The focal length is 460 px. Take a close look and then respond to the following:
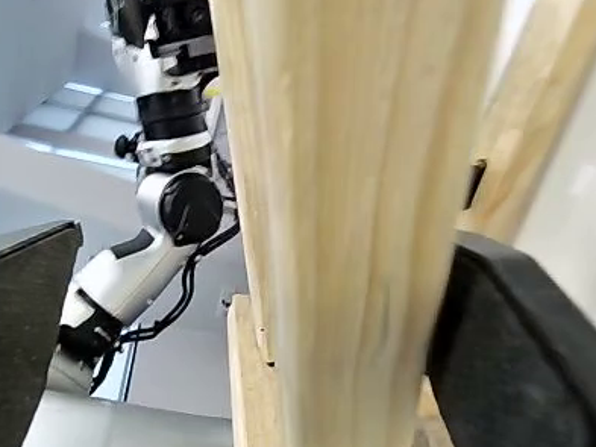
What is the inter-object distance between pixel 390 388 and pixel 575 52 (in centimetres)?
24.4

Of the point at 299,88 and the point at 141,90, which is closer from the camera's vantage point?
the point at 299,88

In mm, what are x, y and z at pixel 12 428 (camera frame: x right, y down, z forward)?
(-45, 32, 69)

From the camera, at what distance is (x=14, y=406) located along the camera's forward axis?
2.74 inches

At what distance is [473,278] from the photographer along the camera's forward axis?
0.239 ft

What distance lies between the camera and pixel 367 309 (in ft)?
0.224

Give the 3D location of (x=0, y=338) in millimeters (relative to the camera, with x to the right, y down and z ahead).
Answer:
(-45, 18, 66)

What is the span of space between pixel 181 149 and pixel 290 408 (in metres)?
0.318

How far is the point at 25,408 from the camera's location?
0.073 metres

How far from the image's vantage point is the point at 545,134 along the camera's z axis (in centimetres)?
26.5

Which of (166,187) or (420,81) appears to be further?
(166,187)

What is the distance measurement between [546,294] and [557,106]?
0.754ft

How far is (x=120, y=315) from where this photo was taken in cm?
38.7

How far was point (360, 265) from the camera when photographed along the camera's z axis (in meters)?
0.065

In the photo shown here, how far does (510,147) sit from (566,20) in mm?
69

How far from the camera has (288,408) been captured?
7.5 cm

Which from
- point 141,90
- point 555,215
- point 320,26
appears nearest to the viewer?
point 320,26

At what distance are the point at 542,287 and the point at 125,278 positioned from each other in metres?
0.366

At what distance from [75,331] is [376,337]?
0.374m

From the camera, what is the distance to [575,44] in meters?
0.251

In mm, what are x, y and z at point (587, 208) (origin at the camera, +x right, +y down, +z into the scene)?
(140, -8, 246)

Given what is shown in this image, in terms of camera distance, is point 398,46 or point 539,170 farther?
point 539,170

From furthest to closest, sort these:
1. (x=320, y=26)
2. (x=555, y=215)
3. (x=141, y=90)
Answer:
(x=141, y=90) → (x=555, y=215) → (x=320, y=26)
